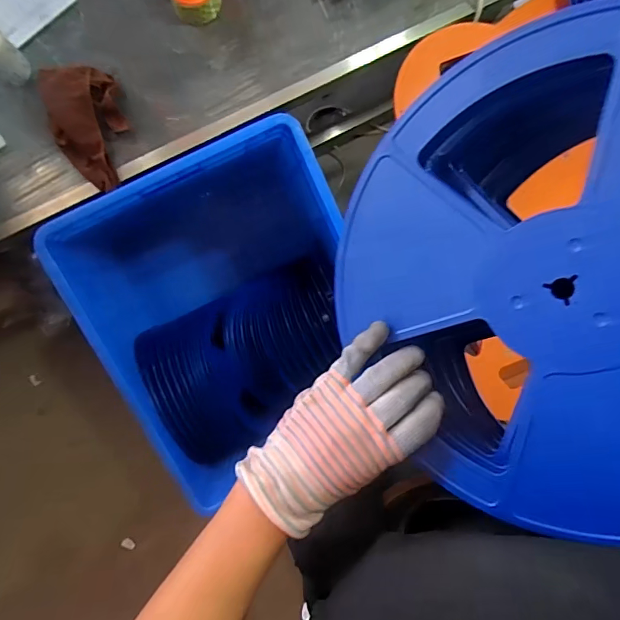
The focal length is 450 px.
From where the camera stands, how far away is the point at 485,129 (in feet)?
1.202

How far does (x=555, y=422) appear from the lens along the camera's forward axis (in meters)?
0.290

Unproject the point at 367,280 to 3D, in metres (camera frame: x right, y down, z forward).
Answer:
(0.046, -0.023, 0.358)

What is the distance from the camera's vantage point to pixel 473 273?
0.310 meters

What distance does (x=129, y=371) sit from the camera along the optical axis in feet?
2.662

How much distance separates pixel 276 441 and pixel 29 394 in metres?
1.105

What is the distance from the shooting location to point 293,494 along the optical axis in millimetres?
325

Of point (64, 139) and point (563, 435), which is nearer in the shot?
point (563, 435)

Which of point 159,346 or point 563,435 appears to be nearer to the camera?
point 563,435

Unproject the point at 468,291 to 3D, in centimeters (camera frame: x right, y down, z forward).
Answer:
(11.1, -1.3, 31.3)

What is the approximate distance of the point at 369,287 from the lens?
0.357 meters

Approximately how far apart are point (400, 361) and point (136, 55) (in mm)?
790

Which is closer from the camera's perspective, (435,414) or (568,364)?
(568,364)

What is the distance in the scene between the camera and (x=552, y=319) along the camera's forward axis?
287mm

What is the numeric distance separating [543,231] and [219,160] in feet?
2.101

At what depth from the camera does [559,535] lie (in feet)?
0.962

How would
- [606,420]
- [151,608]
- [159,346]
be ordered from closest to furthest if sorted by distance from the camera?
1. [606,420]
2. [151,608]
3. [159,346]

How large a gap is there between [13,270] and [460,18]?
1073 mm

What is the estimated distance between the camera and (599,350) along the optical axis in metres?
0.271

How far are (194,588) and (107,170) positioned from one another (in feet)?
2.291

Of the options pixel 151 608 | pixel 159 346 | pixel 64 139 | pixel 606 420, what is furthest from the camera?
pixel 159 346

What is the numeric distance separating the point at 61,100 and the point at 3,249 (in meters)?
0.370

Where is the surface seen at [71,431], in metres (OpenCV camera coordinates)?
(-0.651, 0.333, 1.219)
